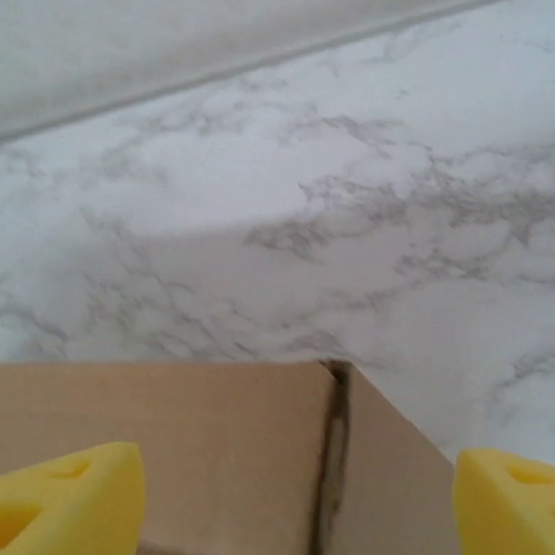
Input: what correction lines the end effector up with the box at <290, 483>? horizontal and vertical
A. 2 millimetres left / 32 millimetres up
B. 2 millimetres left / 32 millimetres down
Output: B.
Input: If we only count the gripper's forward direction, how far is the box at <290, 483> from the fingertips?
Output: 28 millimetres.
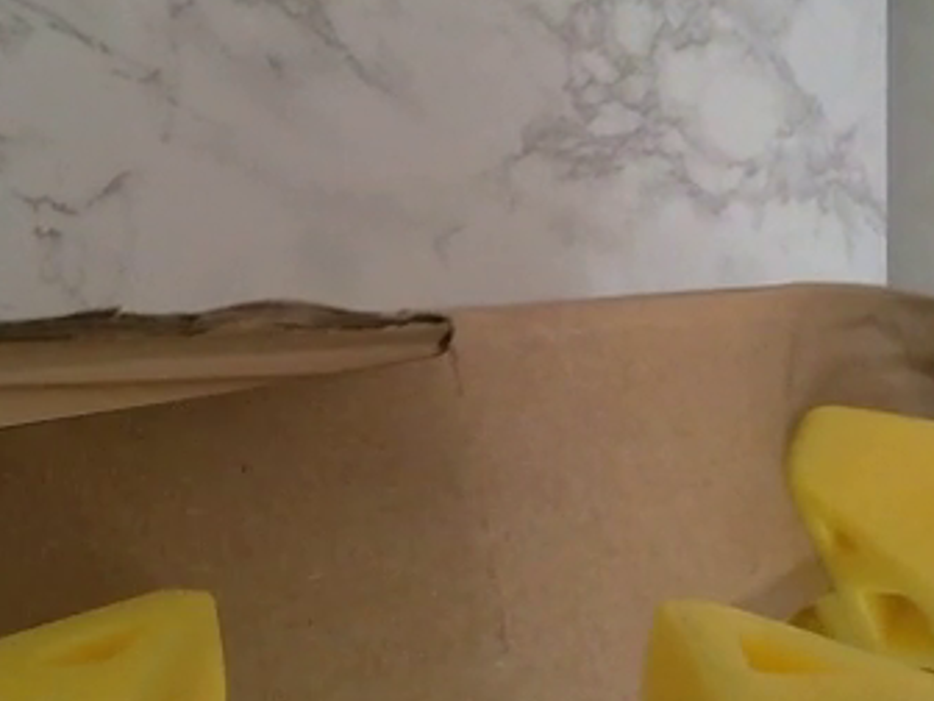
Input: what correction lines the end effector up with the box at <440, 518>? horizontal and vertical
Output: 0 millimetres right / 3 millimetres up.
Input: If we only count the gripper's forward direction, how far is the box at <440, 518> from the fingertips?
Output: 14 millimetres.
